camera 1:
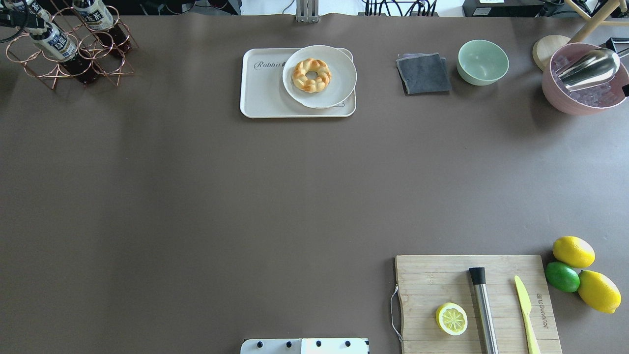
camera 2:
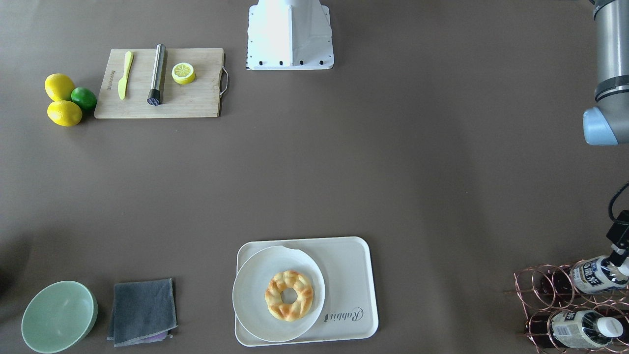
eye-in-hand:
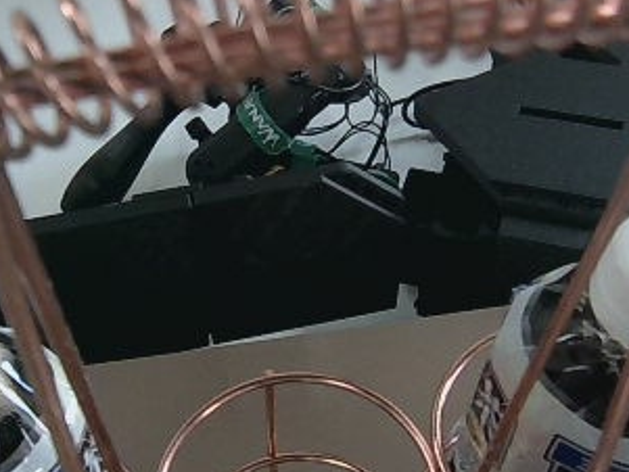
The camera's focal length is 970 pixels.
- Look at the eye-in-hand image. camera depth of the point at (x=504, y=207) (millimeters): 479
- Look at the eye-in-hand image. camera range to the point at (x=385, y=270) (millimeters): 508
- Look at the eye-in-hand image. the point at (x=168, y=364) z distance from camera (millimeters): 441
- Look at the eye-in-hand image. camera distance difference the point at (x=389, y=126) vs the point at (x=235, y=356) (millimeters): 219
